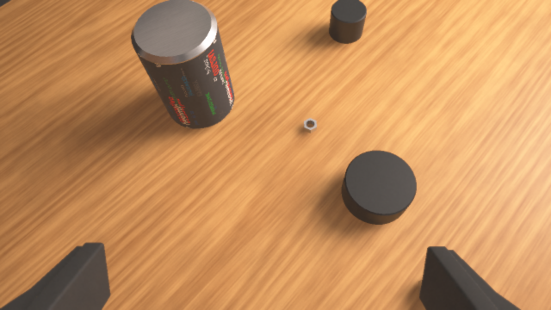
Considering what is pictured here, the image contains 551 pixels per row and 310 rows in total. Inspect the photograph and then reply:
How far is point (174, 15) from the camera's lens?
0.324m

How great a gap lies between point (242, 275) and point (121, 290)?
0.106 metres

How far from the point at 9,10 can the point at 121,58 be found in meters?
0.190

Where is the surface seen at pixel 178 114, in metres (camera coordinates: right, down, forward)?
(-0.097, -0.040, 0.375)

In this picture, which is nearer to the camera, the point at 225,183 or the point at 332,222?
the point at 332,222

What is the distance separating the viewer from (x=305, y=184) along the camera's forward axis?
0.365 m

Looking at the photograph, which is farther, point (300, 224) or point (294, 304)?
point (300, 224)

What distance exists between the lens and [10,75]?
446 millimetres

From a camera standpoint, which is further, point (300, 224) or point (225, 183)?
point (225, 183)

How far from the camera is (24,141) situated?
1.321 feet

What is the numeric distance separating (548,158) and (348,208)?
204 millimetres

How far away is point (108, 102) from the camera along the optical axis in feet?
1.383

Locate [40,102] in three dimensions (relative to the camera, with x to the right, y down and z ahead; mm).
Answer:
(-265, -59, 425)

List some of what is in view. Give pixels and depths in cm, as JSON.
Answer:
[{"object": "cylinder", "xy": [378, 187], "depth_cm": 32.9}, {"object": "nut", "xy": [310, 121], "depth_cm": 39.2}, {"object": "can", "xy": [185, 61], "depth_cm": 30.5}]

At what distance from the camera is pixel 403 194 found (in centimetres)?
32.5

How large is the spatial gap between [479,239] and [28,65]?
0.525 metres

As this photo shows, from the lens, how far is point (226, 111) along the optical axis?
0.395 meters

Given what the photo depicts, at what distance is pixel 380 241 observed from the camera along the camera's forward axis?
0.336 meters
